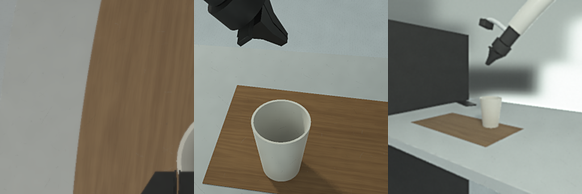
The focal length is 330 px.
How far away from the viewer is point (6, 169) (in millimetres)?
403

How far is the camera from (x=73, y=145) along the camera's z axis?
0.372 meters

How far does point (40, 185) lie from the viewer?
0.383 m

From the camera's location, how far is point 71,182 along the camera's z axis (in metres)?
0.369

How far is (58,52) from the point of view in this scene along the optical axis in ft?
1.285
